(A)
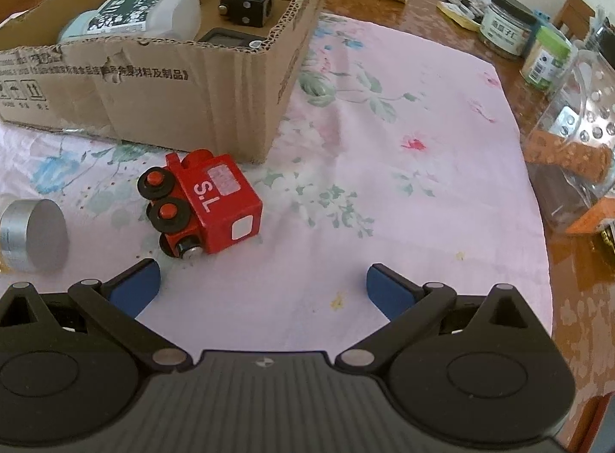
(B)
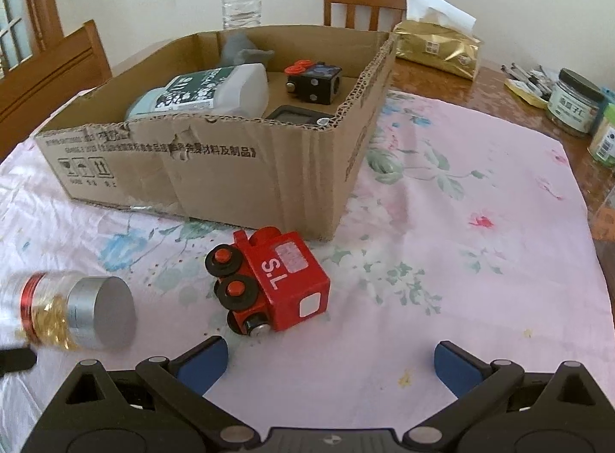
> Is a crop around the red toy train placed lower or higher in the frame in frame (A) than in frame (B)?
higher
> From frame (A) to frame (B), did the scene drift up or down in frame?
down
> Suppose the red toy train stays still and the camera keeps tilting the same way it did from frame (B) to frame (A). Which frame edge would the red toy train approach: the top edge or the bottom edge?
the top edge
